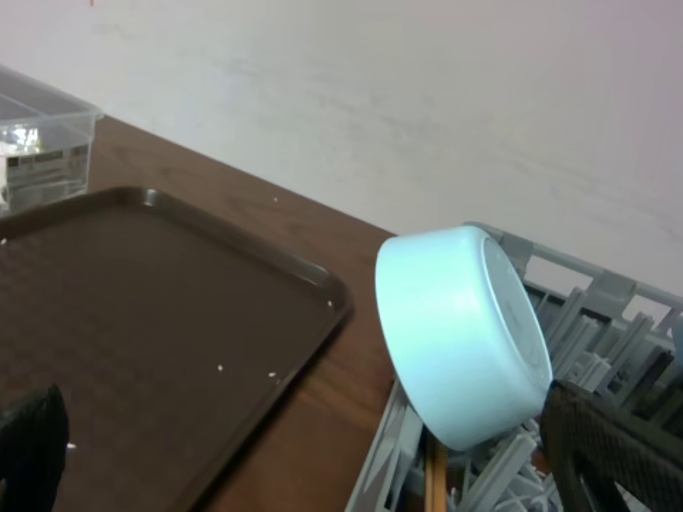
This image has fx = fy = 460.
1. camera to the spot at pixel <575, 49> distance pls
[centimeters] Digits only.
50.3
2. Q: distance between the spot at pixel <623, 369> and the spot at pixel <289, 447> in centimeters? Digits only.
32.6
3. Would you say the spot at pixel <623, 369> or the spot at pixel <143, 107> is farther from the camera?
spot at pixel <143, 107>
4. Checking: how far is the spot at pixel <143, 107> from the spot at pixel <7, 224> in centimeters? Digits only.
38.7
